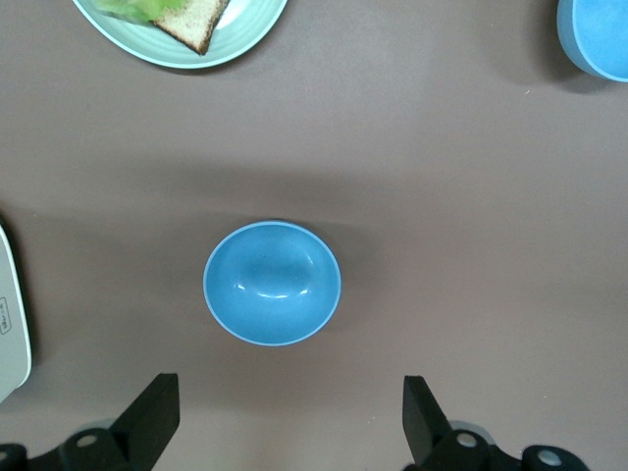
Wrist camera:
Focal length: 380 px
how far do my fingers have to go to hit the green plate at x=247, y=20, each way
Report lengths in cm. A rough figure will do. Return JSON. Count right and up and forward as positive.
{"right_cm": -5, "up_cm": 24, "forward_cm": 19}
In this image, is the blue bowl at x=271, y=280 less than 40 cm from the tips of the fingers? Return JSON.
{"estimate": true}
